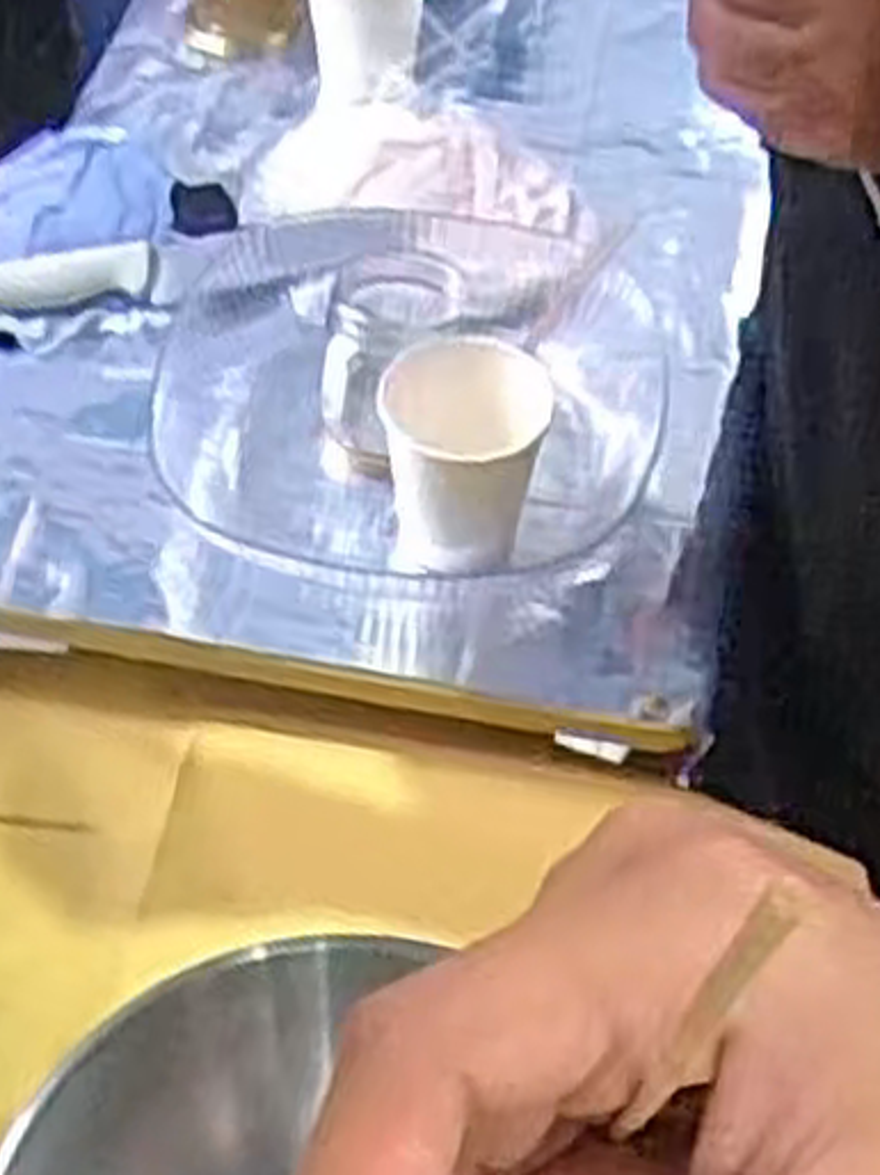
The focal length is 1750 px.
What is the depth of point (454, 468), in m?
0.741
